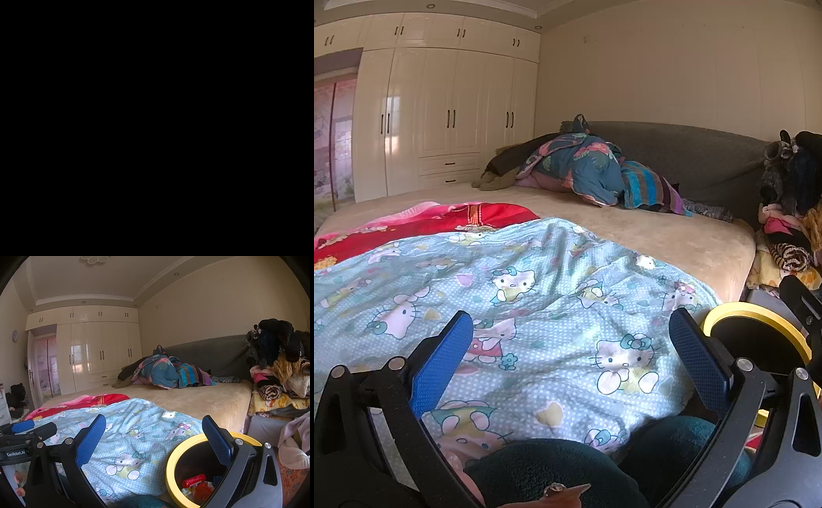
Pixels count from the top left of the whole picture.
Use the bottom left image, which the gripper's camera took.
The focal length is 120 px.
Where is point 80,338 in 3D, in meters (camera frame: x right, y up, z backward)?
(-1.786, 1.082, -2.322)

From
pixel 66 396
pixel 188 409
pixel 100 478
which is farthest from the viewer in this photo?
pixel 66 396

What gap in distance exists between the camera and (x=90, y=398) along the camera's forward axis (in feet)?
3.062

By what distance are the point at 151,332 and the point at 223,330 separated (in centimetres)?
190.4

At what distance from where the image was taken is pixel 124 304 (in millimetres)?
2792

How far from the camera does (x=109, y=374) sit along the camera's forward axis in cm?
287.1

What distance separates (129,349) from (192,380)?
2.419 meters

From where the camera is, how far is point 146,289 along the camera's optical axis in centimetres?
221.3

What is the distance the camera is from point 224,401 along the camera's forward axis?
65.7 cm

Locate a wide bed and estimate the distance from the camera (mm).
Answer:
(193, 397), 845 mm

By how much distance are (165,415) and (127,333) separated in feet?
10.167

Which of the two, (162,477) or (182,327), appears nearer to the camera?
(162,477)

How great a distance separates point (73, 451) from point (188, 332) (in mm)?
2315

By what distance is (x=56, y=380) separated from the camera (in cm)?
261.1

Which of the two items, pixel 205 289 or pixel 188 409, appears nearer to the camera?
pixel 188 409

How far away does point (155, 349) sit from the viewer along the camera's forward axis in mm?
2686

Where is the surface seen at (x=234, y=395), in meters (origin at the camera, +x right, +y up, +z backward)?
(0.577, -0.089, -0.714)

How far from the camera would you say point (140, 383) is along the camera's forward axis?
180.6 cm
